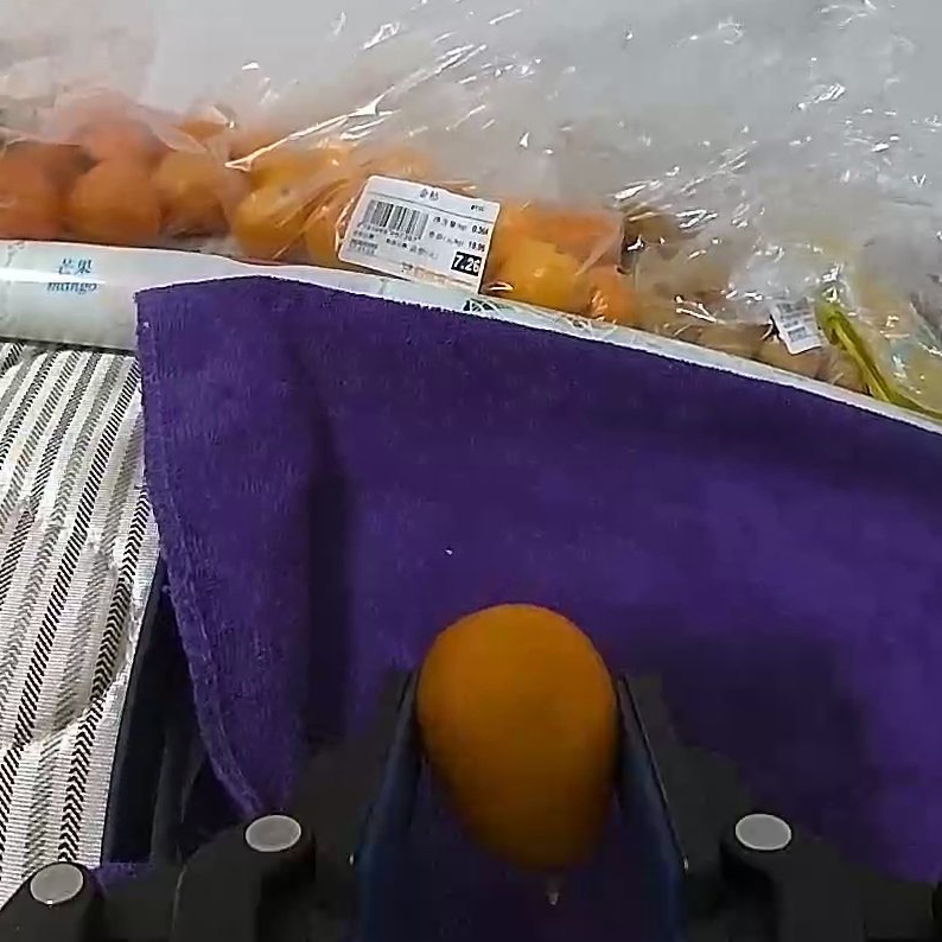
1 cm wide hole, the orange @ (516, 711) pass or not nope
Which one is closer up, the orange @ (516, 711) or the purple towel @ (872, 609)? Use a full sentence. Of the orange @ (516, 711) and the purple towel @ (872, 609), nearest the camera position is the orange.
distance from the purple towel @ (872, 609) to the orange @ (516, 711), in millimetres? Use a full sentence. The estimated distance from the orange @ (516, 711) to the purple towel @ (872, 609) is 164 mm.
